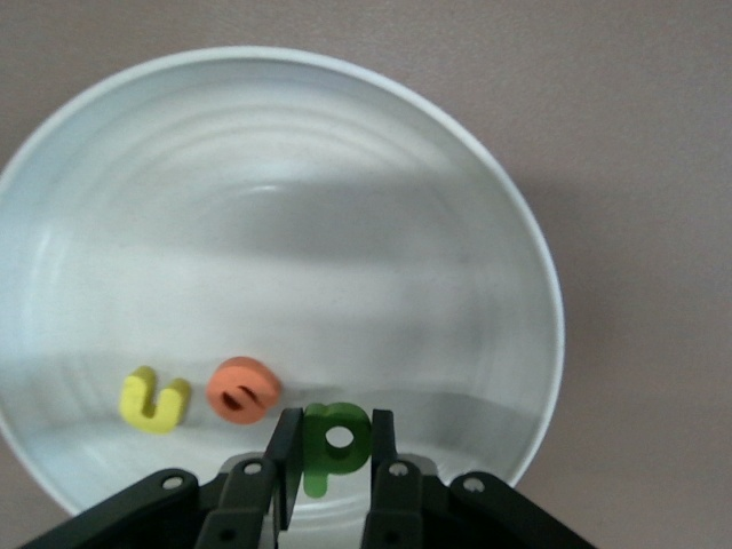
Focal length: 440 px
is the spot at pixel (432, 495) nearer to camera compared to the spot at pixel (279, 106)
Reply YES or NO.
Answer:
YES
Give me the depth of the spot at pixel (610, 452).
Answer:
18.4 centimeters
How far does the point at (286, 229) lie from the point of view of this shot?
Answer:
15.7 centimeters
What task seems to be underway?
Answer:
Picking or placing toy letters
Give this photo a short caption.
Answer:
Gripper holding a green letter over a white dish
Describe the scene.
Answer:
A black gripper holds a green letter shaped like a "p" over a round white dish. A yellow "u"-shaped letter and an orange "e"-like letter lie in the dish. The dish sits on a plain brownish-grey surface.
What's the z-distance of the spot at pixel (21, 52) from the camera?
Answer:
14.7 centimeters
